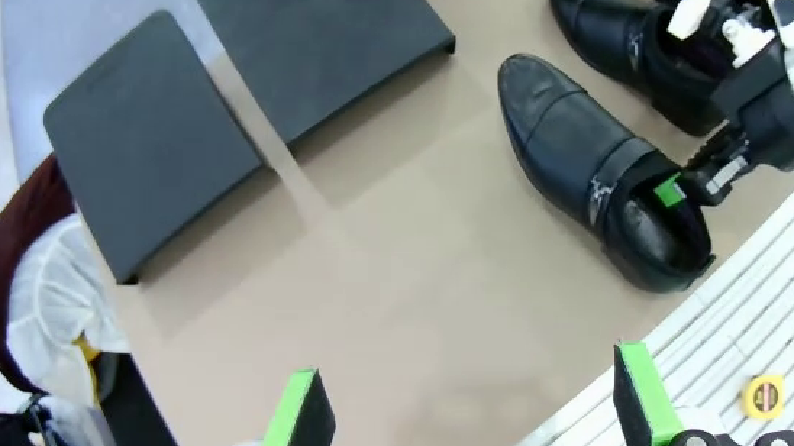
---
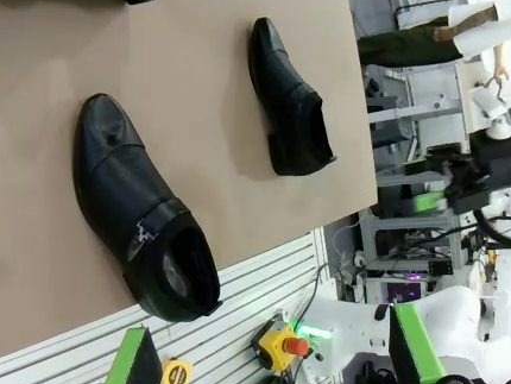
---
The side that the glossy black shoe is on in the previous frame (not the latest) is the right.
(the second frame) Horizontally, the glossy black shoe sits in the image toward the left.
